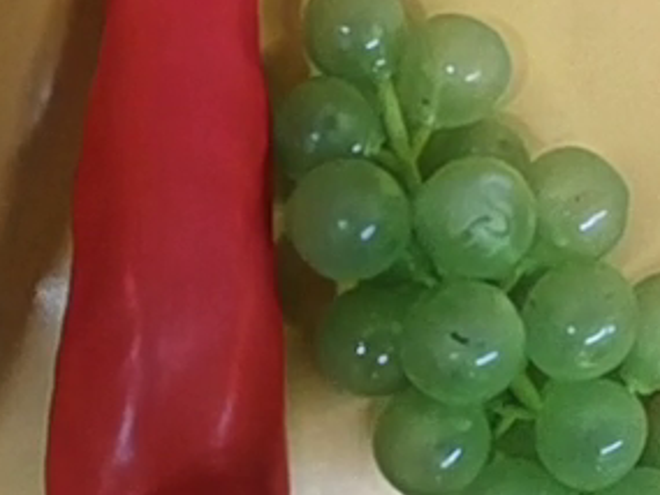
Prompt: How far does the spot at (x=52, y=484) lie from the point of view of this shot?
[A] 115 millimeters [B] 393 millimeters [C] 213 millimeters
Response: A

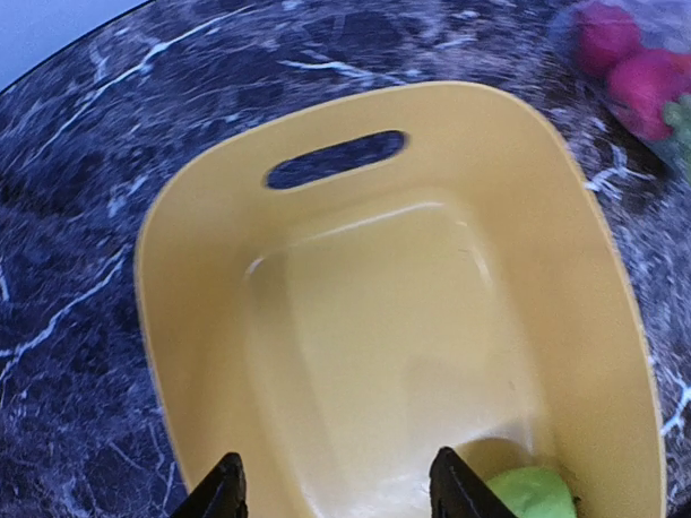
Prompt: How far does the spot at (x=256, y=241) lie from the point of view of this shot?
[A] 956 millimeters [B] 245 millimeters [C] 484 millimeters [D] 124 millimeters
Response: B

